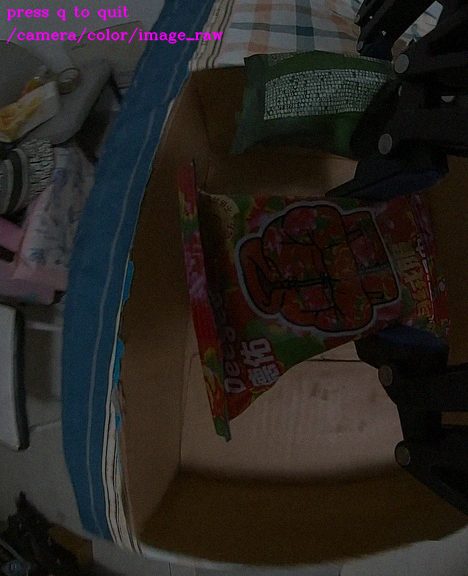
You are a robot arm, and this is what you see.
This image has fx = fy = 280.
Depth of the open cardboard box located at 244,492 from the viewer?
About 196 mm
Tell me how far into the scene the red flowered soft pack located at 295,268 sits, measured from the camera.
About 92 mm
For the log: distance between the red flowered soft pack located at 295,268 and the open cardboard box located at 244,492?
About 212 mm
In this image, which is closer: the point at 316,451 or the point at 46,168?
The point at 316,451
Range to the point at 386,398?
About 217 mm
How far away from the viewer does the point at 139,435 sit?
About 147 mm
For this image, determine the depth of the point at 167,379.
About 197 mm
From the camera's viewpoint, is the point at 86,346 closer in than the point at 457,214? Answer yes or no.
No
